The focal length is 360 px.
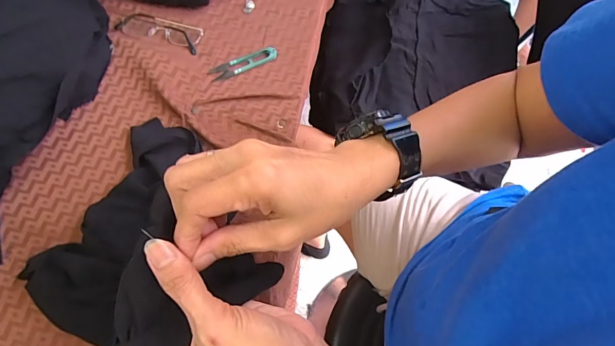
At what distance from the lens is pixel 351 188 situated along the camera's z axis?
9.54 inches

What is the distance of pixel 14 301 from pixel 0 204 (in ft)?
0.403

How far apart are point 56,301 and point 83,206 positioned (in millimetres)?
113

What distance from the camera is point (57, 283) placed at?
0.380m

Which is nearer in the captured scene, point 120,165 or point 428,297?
point 428,297

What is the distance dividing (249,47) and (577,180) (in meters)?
0.445

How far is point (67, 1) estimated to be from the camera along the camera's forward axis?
49.9 cm

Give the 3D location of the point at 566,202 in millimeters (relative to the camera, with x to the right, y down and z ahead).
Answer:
(169, 19, 237)

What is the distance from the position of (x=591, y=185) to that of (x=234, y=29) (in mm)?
493

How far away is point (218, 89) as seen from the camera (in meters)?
0.510

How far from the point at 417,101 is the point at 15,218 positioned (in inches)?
22.88

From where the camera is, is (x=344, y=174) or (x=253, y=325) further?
(x=344, y=174)

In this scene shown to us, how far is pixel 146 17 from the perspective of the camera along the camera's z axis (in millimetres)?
541

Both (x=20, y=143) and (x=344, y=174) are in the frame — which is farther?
(x=20, y=143)

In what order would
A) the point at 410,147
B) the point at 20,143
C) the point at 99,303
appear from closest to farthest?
the point at 410,147 < the point at 99,303 < the point at 20,143

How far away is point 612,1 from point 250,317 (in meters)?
0.321

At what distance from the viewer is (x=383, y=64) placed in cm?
62.0

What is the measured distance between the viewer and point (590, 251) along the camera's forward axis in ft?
0.725

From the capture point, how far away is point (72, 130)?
485mm

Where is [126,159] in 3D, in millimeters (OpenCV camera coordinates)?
(-232, -17, 466)

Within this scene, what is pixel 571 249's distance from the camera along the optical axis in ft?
0.757

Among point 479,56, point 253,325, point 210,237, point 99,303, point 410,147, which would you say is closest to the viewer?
point 253,325

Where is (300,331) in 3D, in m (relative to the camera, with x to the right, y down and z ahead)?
(-0.004, 0.102, 0.234)
